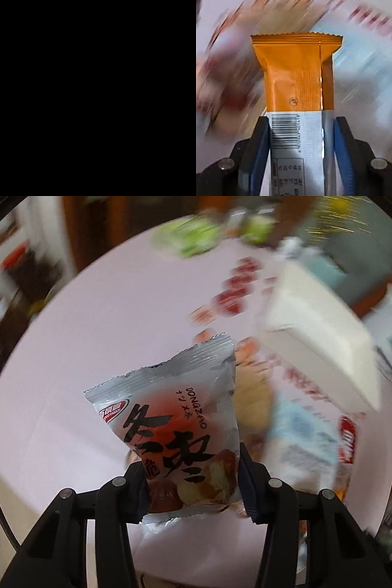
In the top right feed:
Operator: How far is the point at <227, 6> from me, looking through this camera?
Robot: The point at <227, 6> is at a depth of 13.4 in.
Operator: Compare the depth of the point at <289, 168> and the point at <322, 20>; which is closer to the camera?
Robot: The point at <289, 168> and the point at <322, 20> differ in depth, and the closer of them is the point at <289, 168>.
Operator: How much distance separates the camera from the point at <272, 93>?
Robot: The point at <272, 93> lies at roughly 4.4 in from the camera.
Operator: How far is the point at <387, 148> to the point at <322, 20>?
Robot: The point at <387, 148> and the point at <322, 20> are 7.6 in apart.
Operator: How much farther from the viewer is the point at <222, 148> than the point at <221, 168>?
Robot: Compared with the point at <221, 168>, the point at <222, 148> is farther from the lens by 6.6 in.
